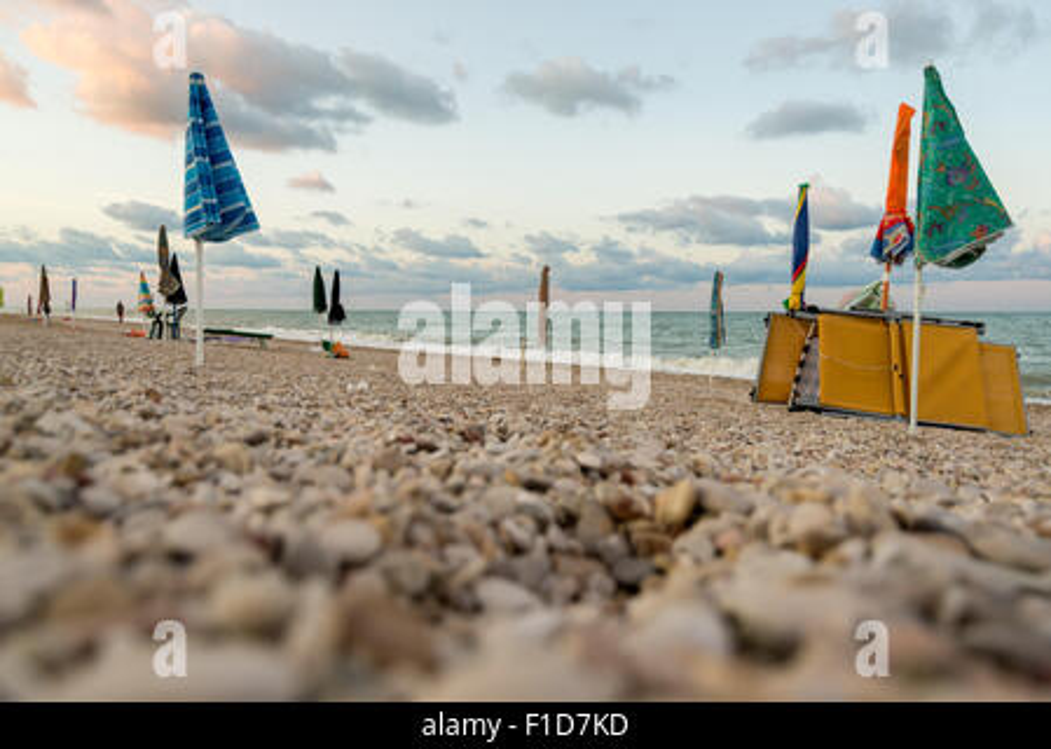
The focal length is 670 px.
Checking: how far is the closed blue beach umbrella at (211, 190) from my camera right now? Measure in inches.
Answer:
Approx. 179.3 inches.
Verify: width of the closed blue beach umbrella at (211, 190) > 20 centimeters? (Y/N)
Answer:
Y.
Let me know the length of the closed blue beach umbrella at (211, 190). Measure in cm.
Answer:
Approx. 200.0 centimeters.
